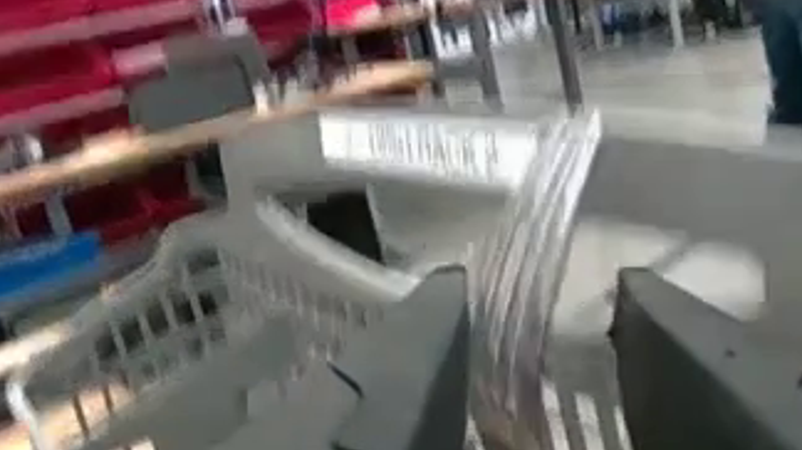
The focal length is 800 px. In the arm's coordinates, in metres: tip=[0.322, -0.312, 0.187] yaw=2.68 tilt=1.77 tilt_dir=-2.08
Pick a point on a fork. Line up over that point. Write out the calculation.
Fork: at (526, 265)
Where the gripper would land: (547, 297)
Gap right in the image: about -0.002 m
Gap up in the image: about 0.007 m
Image right, in the arm's axes = (cos(yaw), sin(yaw)) = (cos(2.68), sin(2.68)) = (-0.895, 0.445)
Image up, in the arm's axes = (-sin(yaw), cos(yaw)) = (-0.445, -0.895)
Move = gap right * image right + gap up * image up = -0.002 * (-0.895, 0.445) + 0.007 * (-0.445, -0.895) = (-0.001, -0.007) m
Goal = tip + move = (0.322, -0.312) + (-0.001, -0.007) = (0.321, -0.319) m
Length of the move = sqrt((-0.001)^2 + (-0.007)^2) = 0.007 m
Lined up before moving (within 0.02 m)? 0.007 < 0.02, so yes
